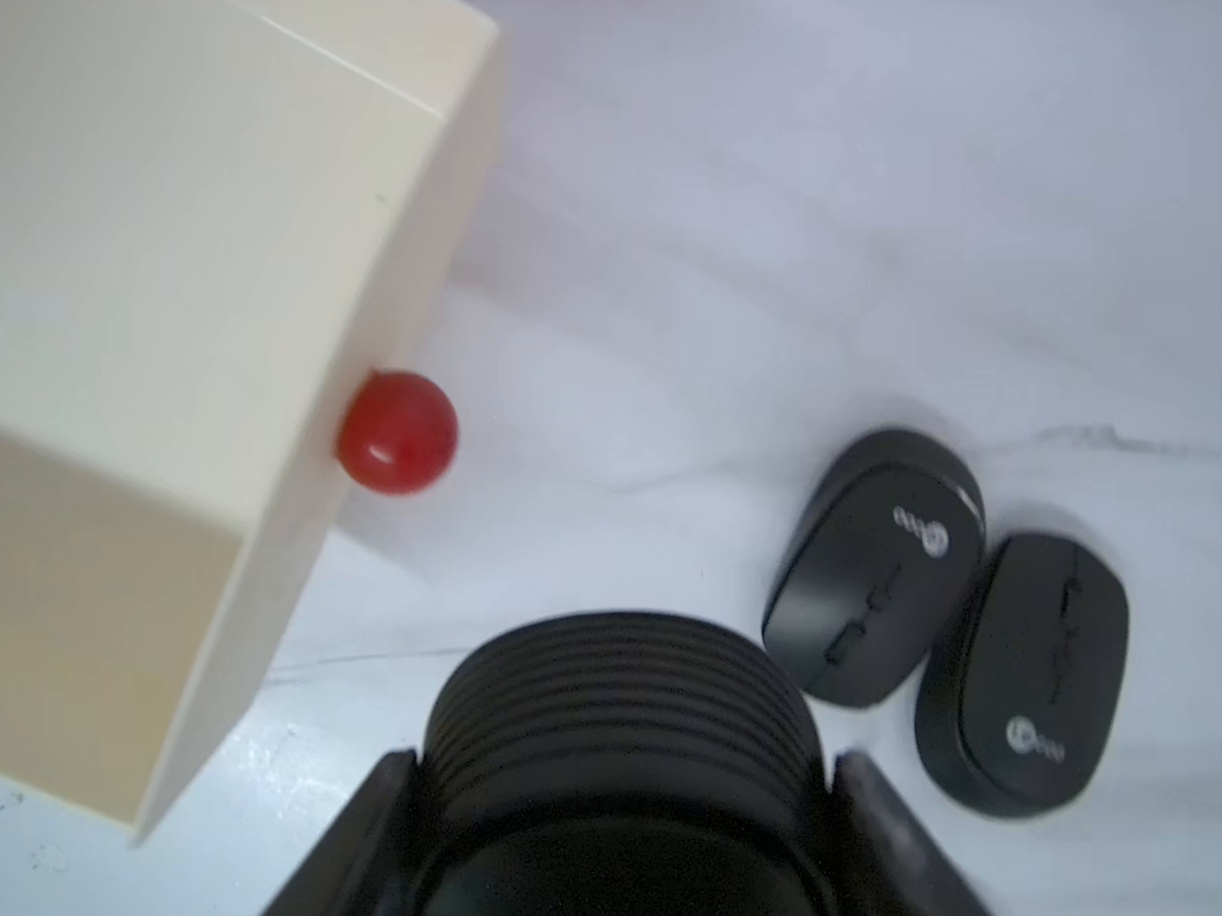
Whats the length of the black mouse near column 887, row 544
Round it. 10 cm.
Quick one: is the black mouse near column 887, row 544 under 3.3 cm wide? No.
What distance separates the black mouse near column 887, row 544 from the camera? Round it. 23 cm.
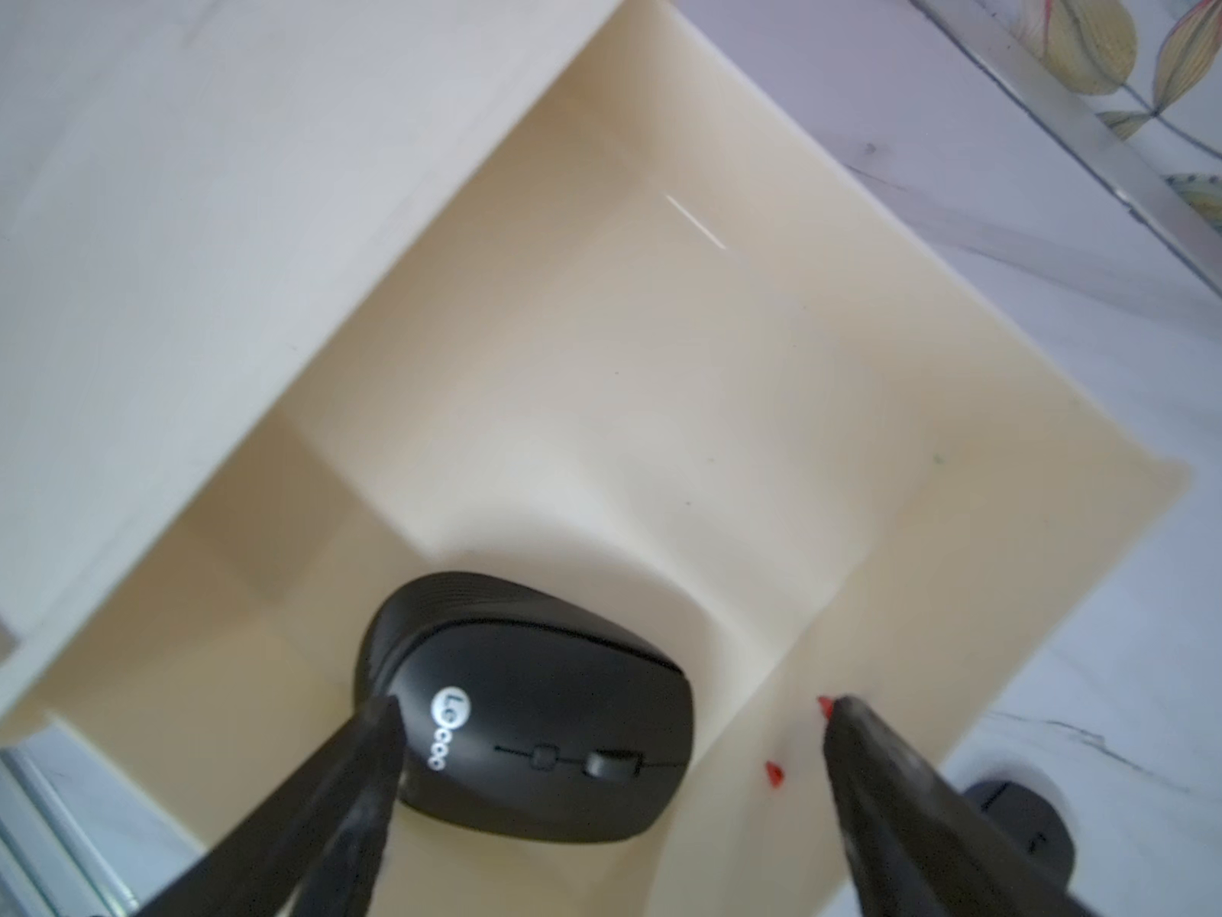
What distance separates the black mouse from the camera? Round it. 14 cm.
